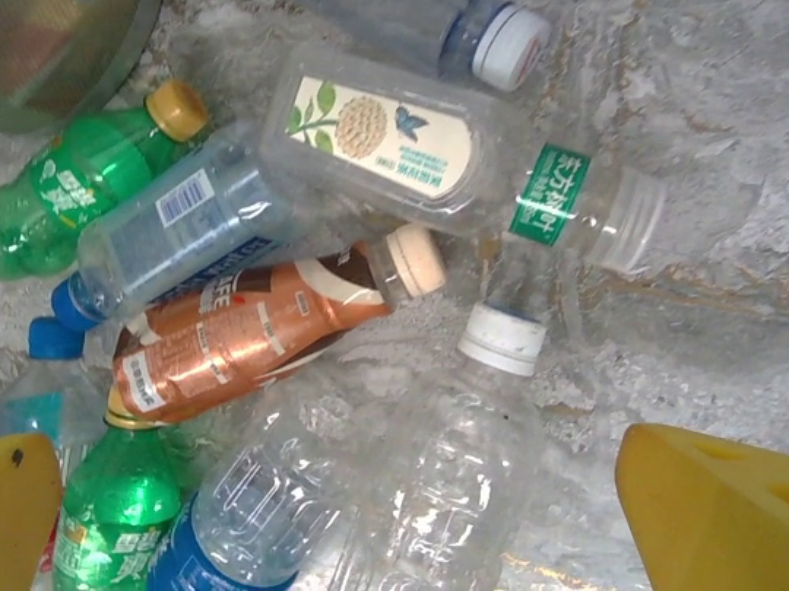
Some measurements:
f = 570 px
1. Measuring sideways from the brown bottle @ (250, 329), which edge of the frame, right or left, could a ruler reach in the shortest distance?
Left.
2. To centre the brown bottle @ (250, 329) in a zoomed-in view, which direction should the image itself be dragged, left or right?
Right.
